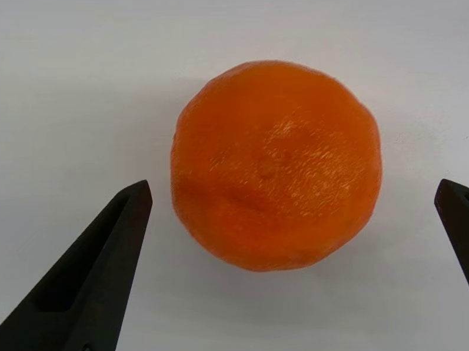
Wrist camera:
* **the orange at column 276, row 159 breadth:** 6.4 cm
